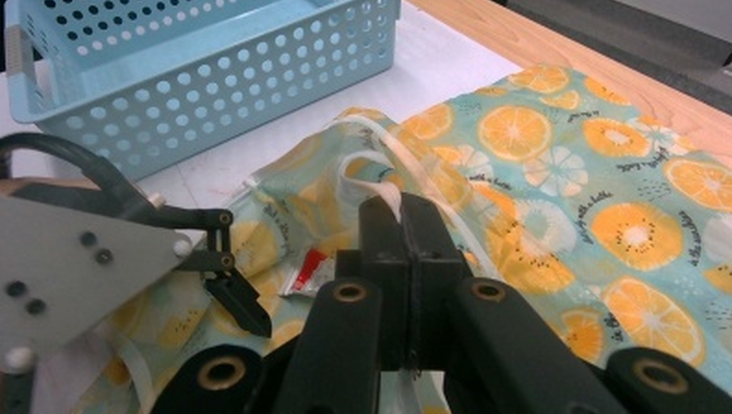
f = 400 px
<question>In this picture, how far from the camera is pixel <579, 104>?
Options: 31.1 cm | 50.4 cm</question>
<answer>31.1 cm</answer>
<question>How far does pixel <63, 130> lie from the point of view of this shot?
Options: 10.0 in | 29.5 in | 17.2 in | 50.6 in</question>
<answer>10.0 in</answer>
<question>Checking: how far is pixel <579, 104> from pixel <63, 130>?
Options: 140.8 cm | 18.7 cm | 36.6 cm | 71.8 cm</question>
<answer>36.6 cm</answer>
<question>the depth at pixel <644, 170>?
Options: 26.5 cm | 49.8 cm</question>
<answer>26.5 cm</answer>
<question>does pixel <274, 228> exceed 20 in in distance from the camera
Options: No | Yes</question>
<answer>No</answer>
